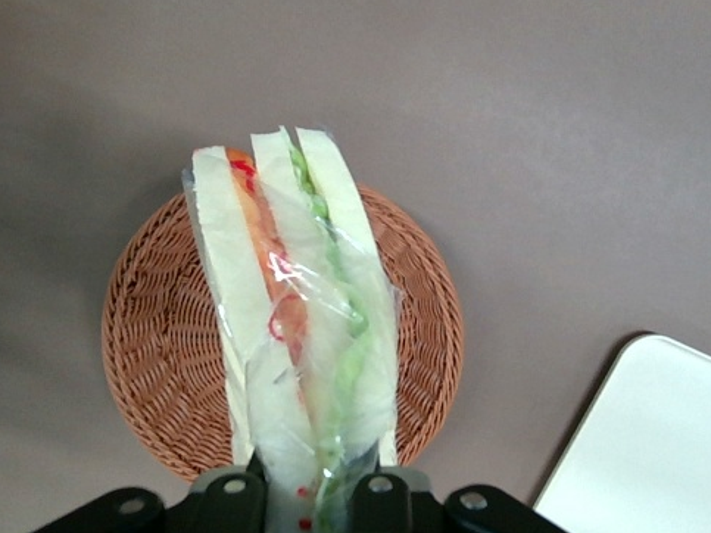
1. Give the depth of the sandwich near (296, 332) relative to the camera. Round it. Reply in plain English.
Looking through the camera, the sandwich near (296, 332) is about 13 cm away.
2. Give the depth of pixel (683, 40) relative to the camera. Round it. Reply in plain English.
Looking through the camera, pixel (683, 40) is about 46 cm away.
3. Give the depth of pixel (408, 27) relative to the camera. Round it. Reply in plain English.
Looking through the camera, pixel (408, 27) is about 47 cm away.
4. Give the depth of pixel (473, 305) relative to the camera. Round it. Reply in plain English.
Looking through the camera, pixel (473, 305) is about 52 cm away.
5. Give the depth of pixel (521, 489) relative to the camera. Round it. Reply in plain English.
Looking through the camera, pixel (521, 489) is about 56 cm away.
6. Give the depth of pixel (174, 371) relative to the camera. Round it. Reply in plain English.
Looking through the camera, pixel (174, 371) is about 52 cm away.
